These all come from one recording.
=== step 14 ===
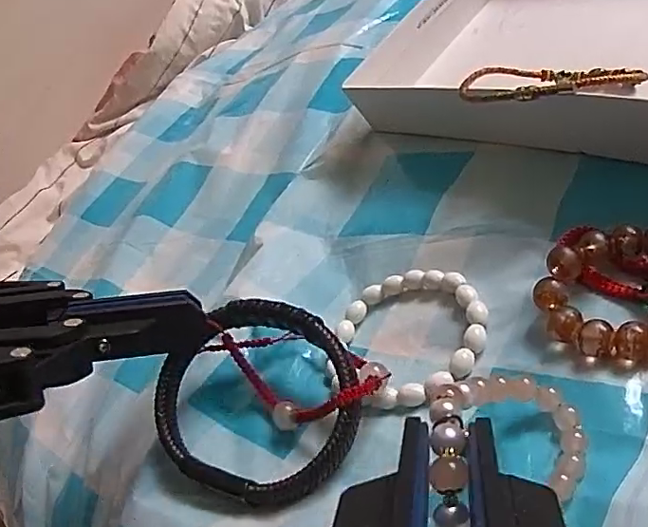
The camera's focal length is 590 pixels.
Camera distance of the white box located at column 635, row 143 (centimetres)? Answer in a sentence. The depth at the white box located at column 635, row 143 is 19.2 cm.
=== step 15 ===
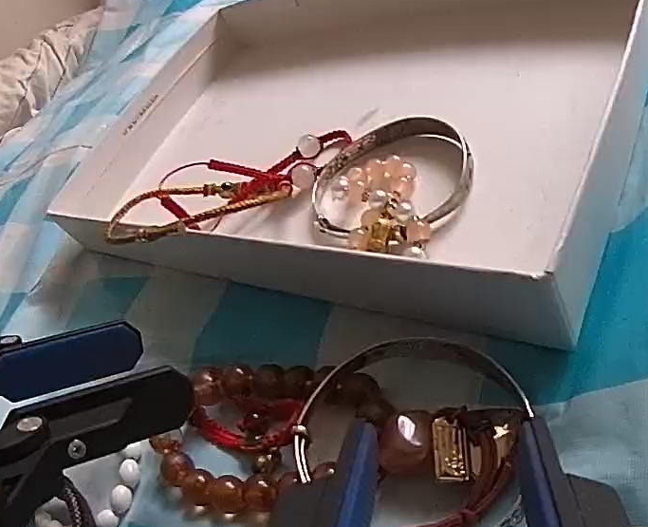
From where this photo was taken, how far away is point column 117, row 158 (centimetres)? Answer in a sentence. The picture puts point column 117, row 158 at a depth of 34.5 cm.
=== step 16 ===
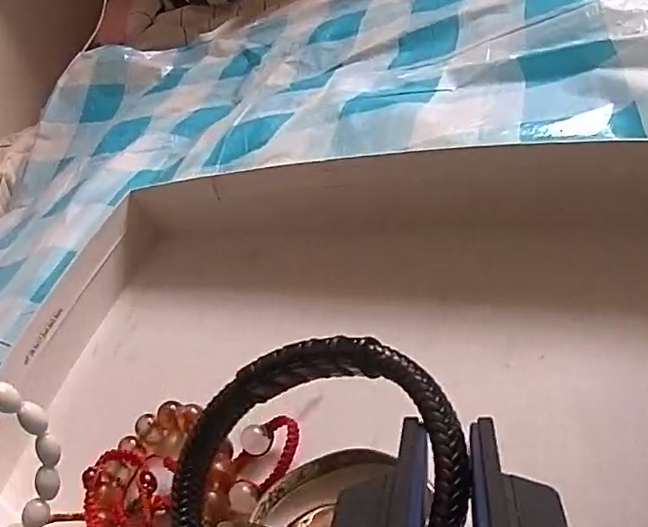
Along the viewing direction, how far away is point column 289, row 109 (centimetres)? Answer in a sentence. The estimated depth of point column 289, row 109 from the camera is 43.2 cm.
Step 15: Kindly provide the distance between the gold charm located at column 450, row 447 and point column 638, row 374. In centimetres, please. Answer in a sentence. The Euclidean distance from the gold charm located at column 450, row 447 to point column 638, row 374 measures 5.0 cm.
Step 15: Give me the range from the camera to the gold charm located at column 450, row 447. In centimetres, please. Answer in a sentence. The estimated depth of the gold charm located at column 450, row 447 from the camera is 13.7 cm.
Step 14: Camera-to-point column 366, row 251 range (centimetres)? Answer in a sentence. In camera coordinates, point column 366, row 251 has a depth of 26.8 cm.
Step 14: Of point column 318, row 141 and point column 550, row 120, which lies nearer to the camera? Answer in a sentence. Between point column 318, row 141 and point column 550, row 120, the lens is nearest to point column 550, row 120.
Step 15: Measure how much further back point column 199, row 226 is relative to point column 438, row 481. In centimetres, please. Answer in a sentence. The distance from the camera to point column 199, row 226 exceeds that to point column 438, row 481 by 13.9 cm.
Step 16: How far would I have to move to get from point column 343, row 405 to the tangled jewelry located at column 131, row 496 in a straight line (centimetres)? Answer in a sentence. distance from point column 343, row 405 to the tangled jewelry located at column 131, row 496 is roughly 8.6 cm
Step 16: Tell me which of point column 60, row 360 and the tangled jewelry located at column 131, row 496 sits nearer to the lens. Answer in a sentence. Of point column 60, row 360 and the tangled jewelry located at column 131, row 496, the lower depth value goes to the tangled jewelry located at column 131, row 496.
